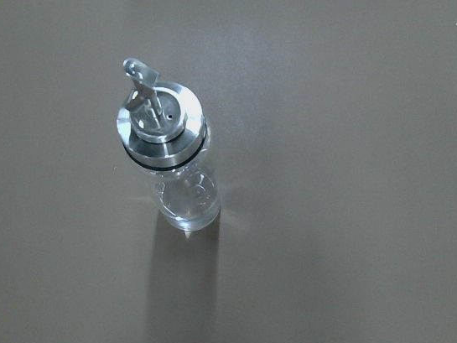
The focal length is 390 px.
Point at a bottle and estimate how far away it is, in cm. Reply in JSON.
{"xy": [163, 129], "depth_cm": 21.9}
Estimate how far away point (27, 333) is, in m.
0.356
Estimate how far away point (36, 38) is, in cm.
44.7
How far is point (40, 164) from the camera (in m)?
0.402
